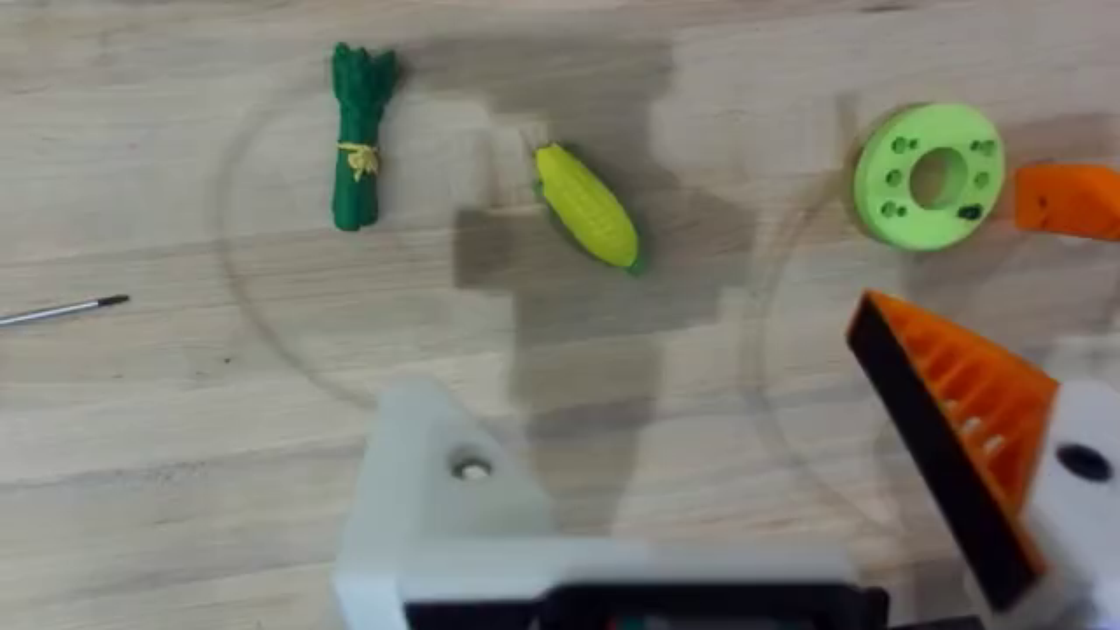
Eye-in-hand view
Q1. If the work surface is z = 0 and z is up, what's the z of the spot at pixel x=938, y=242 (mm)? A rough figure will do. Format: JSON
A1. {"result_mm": 19}

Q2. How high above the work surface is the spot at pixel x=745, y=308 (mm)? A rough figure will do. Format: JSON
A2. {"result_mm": 0}

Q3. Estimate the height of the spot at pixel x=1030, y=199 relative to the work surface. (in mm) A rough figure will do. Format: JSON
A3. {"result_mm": 18}

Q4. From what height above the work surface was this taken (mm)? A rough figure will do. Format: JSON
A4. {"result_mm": 409}

